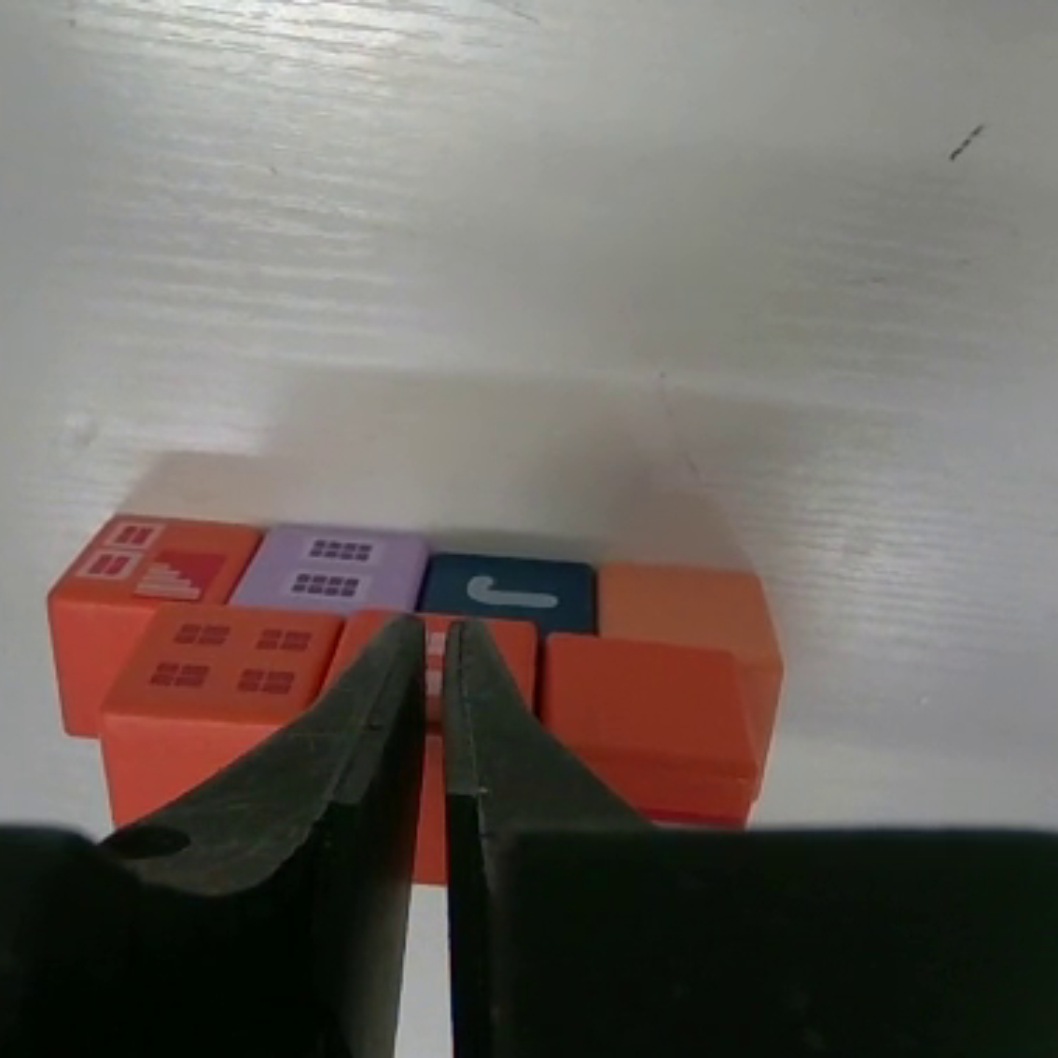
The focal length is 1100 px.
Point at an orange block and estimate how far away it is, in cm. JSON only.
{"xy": [216, 678], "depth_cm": 15.7}
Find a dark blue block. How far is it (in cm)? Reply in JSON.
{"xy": [466, 586], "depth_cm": 19.0}
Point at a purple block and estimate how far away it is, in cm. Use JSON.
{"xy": [348, 572], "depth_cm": 18.8}
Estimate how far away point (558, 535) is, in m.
0.199
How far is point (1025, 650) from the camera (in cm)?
20.1
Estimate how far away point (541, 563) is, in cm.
19.9
